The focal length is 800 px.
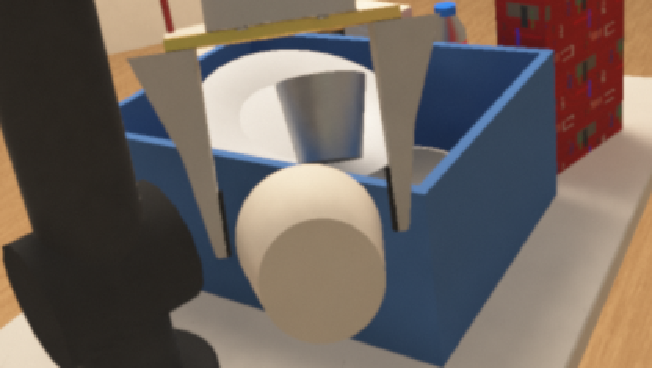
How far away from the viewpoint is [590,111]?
0.948m

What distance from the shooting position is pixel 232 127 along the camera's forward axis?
81.6 cm

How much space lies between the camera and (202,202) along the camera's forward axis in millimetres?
349

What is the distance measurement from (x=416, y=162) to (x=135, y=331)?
41.1 cm

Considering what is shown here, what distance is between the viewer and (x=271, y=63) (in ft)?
2.946

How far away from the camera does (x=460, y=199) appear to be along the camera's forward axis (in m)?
0.672

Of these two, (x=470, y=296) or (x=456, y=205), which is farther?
(x=470, y=296)

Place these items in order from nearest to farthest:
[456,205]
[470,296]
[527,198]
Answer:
[456,205]
[470,296]
[527,198]

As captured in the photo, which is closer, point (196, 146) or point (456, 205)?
point (196, 146)

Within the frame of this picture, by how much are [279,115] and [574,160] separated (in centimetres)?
35.7

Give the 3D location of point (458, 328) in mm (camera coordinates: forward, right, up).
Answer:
(712, 113, -123)

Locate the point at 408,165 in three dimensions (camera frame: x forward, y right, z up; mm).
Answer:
(353, 36, 8)

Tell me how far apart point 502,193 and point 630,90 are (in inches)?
17.76

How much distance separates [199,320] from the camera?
794 mm

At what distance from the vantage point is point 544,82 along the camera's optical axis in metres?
0.813

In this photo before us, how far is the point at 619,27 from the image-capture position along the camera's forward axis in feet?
3.087

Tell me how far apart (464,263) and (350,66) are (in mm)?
300
